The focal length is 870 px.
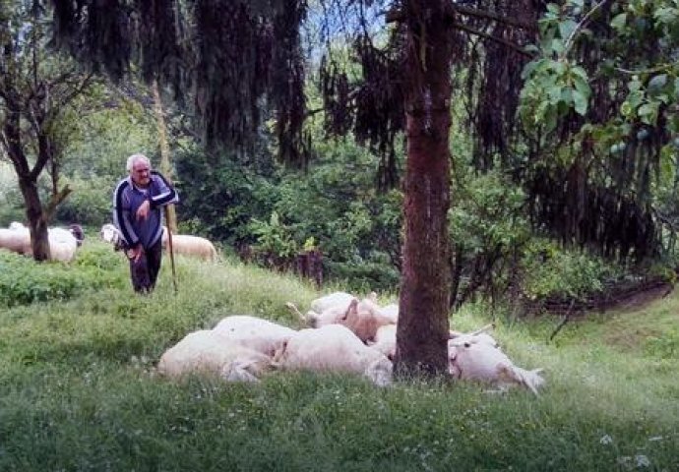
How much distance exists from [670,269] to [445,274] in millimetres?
2578

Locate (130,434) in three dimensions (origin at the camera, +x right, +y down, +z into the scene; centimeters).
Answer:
(-128, 122, 534)

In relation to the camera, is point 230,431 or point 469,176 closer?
point 230,431

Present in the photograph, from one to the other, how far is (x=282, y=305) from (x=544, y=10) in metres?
5.20

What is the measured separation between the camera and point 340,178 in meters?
19.7

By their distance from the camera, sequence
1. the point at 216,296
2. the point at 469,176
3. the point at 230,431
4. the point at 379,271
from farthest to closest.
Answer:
1. the point at 379,271
2. the point at 469,176
3. the point at 216,296
4. the point at 230,431

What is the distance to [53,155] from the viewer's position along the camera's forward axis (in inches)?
541

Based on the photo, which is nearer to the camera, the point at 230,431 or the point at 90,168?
the point at 230,431

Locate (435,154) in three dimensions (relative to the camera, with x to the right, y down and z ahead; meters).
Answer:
(0.80, -0.68, 7.25)

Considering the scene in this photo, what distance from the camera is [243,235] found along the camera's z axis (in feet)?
79.4

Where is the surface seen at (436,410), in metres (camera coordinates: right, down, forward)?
(0.66, 1.18, 5.87)

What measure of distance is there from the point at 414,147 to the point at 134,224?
14.3 feet

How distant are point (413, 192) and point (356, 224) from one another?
12.1m

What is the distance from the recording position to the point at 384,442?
5336mm

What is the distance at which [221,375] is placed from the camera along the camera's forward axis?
22.8ft

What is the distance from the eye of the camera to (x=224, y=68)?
21.8 feet

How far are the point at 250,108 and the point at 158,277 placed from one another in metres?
5.42

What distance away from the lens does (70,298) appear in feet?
35.3

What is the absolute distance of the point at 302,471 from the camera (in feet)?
15.8

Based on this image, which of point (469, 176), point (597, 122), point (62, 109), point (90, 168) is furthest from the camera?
point (90, 168)

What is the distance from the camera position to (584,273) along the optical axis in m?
18.2

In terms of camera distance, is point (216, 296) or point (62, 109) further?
point (62, 109)

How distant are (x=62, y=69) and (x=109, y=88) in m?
1.67
